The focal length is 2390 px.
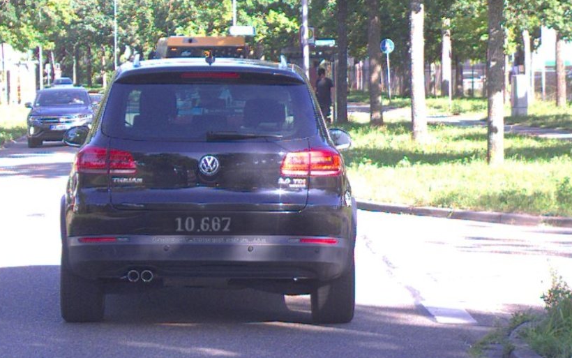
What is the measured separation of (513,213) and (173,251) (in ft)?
45.1

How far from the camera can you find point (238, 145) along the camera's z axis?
45.4 ft

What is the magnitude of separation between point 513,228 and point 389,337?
1126cm

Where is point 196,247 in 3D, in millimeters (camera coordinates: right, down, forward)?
(-522, 396, 13908)

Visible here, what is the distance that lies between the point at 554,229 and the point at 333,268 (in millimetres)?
11547

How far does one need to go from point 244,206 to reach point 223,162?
0.30 meters

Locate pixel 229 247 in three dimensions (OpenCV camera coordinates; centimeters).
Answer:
(-33, 39, 1378)

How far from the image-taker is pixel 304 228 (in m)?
14.0

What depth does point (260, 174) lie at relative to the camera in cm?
1388

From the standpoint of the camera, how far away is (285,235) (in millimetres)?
13941

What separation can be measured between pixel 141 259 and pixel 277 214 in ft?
2.72

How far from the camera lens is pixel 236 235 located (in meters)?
13.9

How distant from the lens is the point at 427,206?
93.4 feet

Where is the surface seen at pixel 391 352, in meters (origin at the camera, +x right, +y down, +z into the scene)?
(0.60, 0.98, 13.62)

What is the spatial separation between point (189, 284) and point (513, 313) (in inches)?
115

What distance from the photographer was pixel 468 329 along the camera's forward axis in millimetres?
14974

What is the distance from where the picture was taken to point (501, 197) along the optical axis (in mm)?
28039

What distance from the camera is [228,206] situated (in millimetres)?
13820
